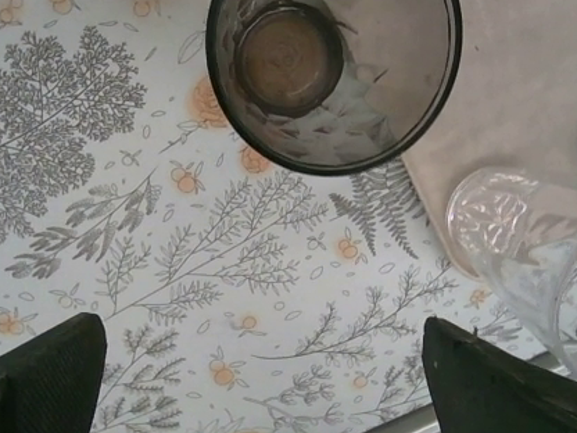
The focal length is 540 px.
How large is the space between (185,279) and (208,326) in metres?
0.04

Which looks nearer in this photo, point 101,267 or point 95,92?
point 95,92

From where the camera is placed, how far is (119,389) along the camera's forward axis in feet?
1.15

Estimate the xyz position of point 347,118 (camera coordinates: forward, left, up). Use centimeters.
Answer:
(24.8, -2.6, 4.3)

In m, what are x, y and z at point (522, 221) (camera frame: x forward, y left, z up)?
(0.254, -0.106, -0.003)

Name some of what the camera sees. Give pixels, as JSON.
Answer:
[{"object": "smoky glass", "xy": [332, 42]}]

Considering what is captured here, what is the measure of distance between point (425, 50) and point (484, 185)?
13.7cm

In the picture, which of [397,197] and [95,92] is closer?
[95,92]

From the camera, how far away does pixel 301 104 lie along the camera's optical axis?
0.32m

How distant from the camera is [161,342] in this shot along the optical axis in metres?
0.34

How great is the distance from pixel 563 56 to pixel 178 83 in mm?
222

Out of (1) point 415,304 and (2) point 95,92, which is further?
(1) point 415,304

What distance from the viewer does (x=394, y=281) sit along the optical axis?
13.92 inches

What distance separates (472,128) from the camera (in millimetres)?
332

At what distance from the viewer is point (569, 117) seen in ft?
1.11

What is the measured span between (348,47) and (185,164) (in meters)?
0.11

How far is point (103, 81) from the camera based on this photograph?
0.30m

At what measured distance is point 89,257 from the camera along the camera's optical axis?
32.5 centimetres
